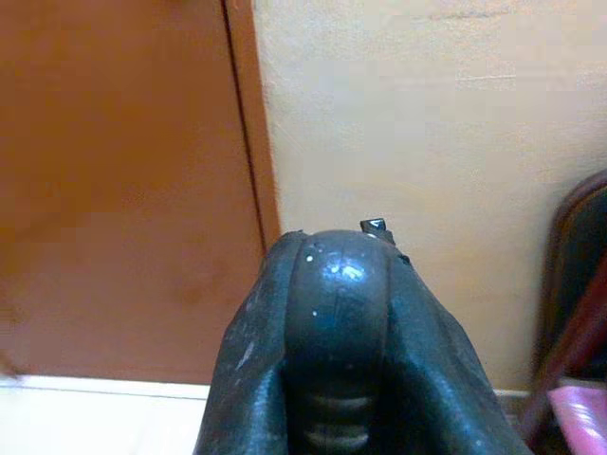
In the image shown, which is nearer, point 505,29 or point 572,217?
point 505,29

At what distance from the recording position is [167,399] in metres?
0.945

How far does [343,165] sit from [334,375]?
1.673ft

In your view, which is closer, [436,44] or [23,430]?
[436,44]

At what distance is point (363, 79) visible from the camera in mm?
483

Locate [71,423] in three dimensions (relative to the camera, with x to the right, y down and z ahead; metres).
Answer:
(-0.565, 0.493, 0.930)

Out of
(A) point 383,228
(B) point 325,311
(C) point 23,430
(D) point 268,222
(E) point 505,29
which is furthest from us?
(C) point 23,430

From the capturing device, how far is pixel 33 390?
101.7 centimetres

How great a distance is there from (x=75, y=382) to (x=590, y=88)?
3.937 feet

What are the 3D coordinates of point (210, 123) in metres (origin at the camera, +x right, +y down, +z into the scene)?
(-0.133, -0.139, 0.548)

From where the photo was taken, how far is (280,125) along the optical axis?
53.6 centimetres

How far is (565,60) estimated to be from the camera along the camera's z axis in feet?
1.459

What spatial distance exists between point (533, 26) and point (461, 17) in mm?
80

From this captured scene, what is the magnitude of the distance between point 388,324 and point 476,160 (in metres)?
0.521

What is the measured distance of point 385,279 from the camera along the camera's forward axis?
0.065 metres

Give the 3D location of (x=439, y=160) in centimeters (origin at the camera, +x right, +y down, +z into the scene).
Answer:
(18.7, -8.3, 52.8)

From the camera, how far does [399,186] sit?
0.558 m

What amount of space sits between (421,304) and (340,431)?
0.025 meters

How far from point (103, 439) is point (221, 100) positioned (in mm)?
841

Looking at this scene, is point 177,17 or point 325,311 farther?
point 177,17

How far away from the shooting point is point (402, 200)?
57.0cm

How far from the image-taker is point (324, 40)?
463 mm

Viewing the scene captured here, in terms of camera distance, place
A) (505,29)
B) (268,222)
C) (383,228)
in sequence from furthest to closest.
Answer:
(268,222), (505,29), (383,228)
